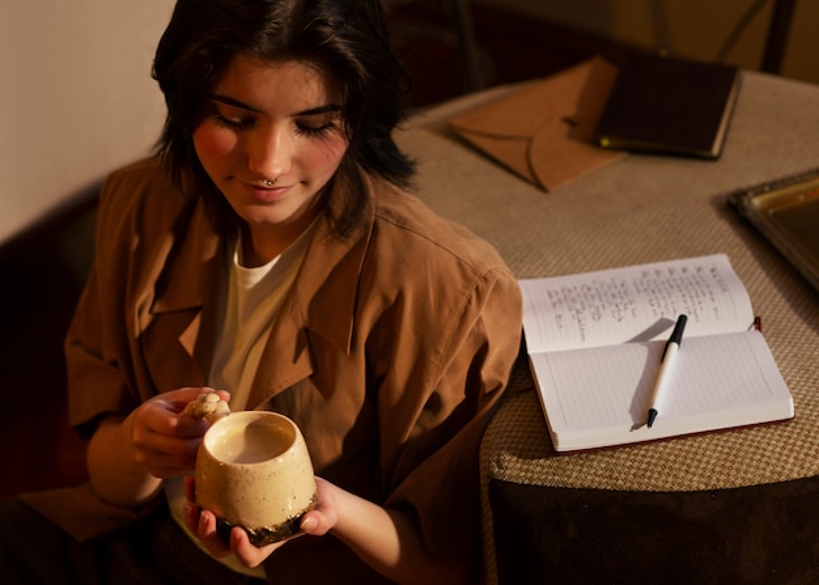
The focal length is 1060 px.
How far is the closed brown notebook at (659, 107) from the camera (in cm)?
166.1
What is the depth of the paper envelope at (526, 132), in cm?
170.3
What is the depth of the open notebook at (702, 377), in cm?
119.0
